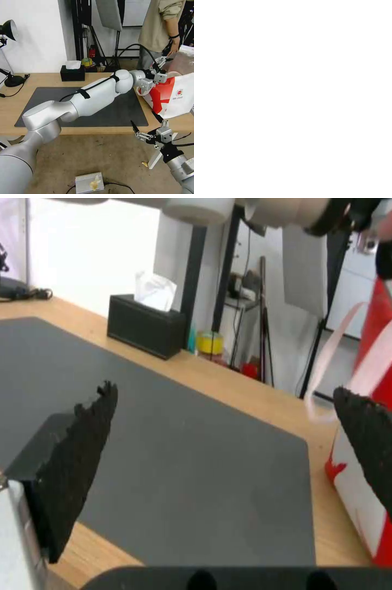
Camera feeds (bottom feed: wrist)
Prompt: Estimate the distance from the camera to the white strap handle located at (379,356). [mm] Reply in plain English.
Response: The camera is 254 mm from the white strap handle located at (379,356).

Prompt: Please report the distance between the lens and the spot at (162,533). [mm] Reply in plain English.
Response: Somewhere near 321 mm.

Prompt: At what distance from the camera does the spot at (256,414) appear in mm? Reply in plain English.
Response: The spot at (256,414) sits about 617 mm away.

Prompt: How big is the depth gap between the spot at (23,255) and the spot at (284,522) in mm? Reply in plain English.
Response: It's 725 mm deeper.

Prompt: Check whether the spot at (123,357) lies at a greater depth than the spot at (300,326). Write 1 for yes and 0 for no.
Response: 0

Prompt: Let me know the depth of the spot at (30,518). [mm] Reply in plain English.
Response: 75 mm or so.

